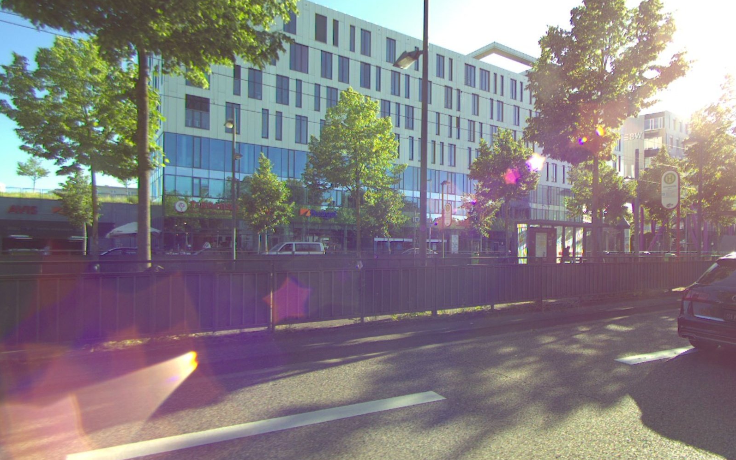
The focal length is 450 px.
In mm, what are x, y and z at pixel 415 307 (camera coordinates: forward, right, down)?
(7481, 802, 1245)

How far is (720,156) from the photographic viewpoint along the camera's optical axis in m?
16.2

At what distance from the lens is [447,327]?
7000 millimetres

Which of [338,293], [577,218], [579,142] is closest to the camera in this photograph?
[338,293]

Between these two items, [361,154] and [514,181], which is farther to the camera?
[514,181]

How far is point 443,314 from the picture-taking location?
7.74 meters

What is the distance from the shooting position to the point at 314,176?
20.0 m

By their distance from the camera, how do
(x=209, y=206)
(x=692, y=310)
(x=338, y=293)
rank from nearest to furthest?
(x=692, y=310)
(x=338, y=293)
(x=209, y=206)

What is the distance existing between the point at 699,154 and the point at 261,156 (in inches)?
952

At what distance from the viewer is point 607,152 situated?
1196 centimetres

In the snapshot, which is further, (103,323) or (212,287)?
(212,287)

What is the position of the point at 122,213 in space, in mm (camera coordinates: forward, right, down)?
(49045, -25581, -1622)

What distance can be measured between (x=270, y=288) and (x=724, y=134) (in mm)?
17906

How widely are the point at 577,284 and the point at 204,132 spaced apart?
38019mm

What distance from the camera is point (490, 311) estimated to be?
8.17 m

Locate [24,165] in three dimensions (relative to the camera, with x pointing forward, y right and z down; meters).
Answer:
(58.42, -41.97, -7.55)

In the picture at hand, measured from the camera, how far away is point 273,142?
44715 millimetres

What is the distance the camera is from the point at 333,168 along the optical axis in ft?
67.9

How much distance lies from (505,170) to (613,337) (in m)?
21.1

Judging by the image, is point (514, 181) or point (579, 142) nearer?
point (579, 142)

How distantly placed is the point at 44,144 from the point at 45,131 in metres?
0.43

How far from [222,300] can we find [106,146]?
13.5 metres

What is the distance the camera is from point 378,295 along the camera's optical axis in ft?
23.2
